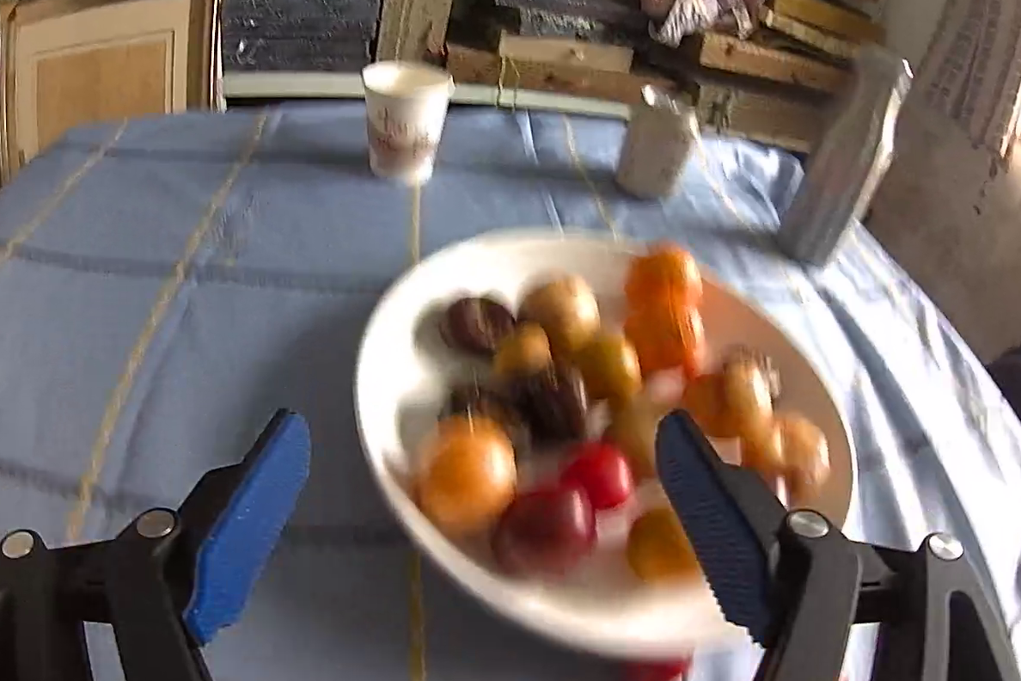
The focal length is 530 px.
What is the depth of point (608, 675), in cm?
16.3
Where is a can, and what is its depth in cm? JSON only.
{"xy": [663, 126], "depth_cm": 42.7}
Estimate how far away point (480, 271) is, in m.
0.31
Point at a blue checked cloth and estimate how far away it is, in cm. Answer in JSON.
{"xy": [167, 282], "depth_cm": 29.7}
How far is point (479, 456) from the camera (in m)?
0.18
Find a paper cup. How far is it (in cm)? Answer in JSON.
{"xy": [405, 95], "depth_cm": 37.8}
